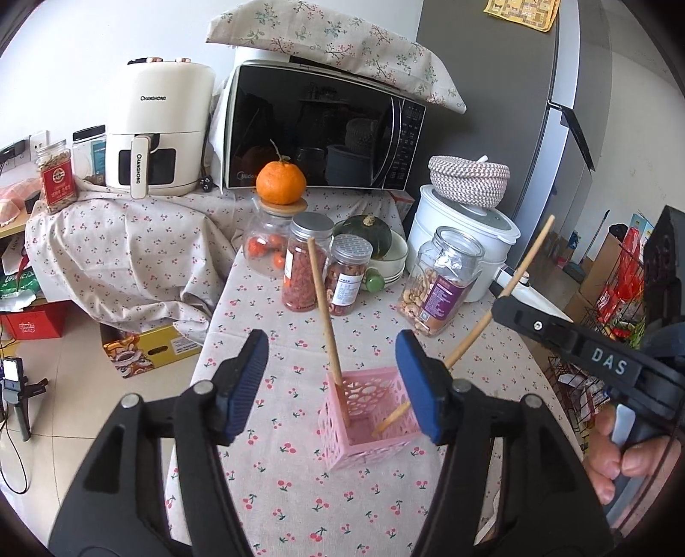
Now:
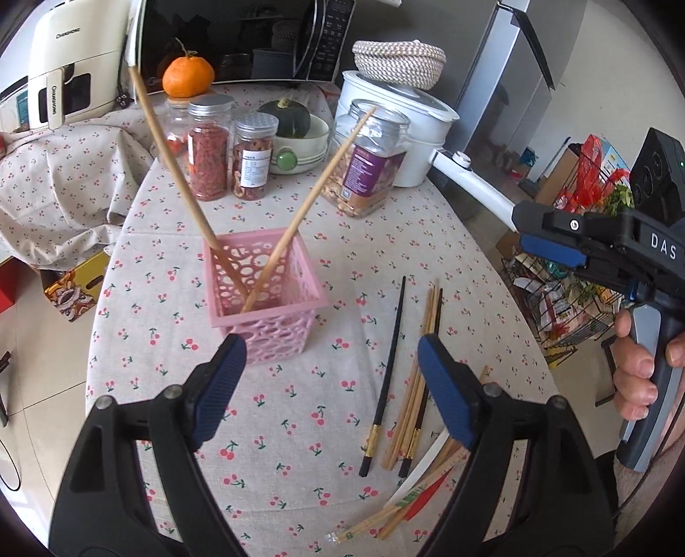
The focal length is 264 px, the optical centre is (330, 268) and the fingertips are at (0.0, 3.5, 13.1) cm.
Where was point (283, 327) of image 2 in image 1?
[388, 447]
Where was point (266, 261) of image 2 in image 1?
[371, 390]
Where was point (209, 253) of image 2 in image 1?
[334, 387]
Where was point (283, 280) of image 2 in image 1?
[378, 402]
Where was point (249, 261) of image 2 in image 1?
[359, 390]
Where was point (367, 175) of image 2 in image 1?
[446, 302]
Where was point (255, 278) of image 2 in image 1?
[358, 401]
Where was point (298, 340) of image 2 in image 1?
[391, 453]
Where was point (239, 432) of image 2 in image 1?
[329, 520]
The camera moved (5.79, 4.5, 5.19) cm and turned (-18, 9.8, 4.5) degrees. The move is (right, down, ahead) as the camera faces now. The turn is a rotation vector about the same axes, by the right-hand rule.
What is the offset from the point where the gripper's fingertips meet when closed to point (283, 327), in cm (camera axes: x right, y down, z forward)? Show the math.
In image 1: (388, 447)
Lens distortion: too large to triangulate
Estimated depth ~ 18.1 cm
Right of the camera ~ -3.4 cm
Down from the camera ~ 4.1 cm
From the fingertips = (right, down, depth) - fingertips = (-3.4, 4.1, 18.1) - (0.0, 3.5, 13.1) = (-3.4, 0.6, 5.0) cm
Is that point where the fingertips would close? no
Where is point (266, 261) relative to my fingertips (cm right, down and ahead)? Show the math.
In image 1: (371, 390)
Lens distortion: too large to triangulate
Estimated depth ~ 21.8 cm
Right of the camera ~ -5.5 cm
Down from the camera ~ -0.6 cm
From the fingertips = (right, down, depth) - fingertips = (-5.5, -0.6, 21.8) - (0.0, 3.5, 13.1) = (-5.5, -4.1, 8.7) cm
Is that point where the fingertips would close? no
